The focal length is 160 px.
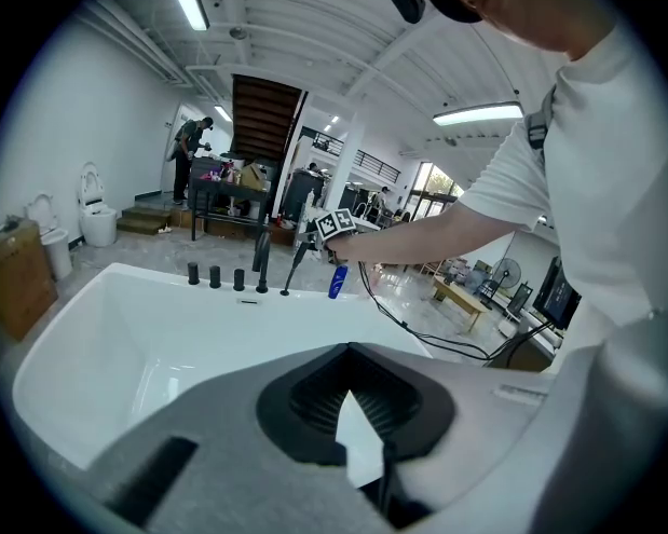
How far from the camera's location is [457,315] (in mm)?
2468

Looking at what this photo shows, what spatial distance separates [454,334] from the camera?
6.206ft

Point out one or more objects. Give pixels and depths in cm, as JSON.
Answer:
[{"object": "blue bottle", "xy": [336, 281], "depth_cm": 78.8}]

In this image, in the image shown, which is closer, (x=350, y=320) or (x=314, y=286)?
(x=350, y=320)

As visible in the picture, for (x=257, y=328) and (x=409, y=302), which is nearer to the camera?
(x=257, y=328)

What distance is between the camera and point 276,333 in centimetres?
55.4

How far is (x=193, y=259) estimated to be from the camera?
1.615 meters

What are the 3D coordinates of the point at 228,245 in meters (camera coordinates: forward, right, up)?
(2.202, -1.579, 0.317)

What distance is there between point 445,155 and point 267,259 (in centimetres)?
427.5

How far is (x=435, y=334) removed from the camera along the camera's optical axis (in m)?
1.791

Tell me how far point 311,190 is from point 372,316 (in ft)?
8.521

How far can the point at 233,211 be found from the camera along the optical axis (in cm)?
224.0

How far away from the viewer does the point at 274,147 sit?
340.8cm

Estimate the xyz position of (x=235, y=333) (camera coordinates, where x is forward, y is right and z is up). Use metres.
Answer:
(0.490, -0.335, -0.227)

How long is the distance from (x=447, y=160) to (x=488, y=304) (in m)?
4.106

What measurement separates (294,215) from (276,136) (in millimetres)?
2248

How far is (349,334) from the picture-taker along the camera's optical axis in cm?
65.3

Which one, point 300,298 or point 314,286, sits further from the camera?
point 314,286
